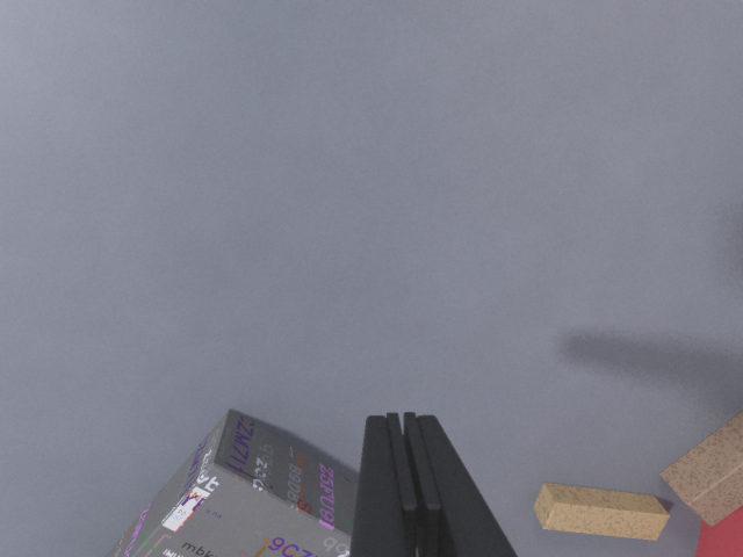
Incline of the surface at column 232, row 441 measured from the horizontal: 90°
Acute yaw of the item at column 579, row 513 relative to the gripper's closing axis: 12°
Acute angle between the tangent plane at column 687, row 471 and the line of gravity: 0°
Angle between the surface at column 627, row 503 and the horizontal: 90°
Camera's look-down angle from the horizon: 68°
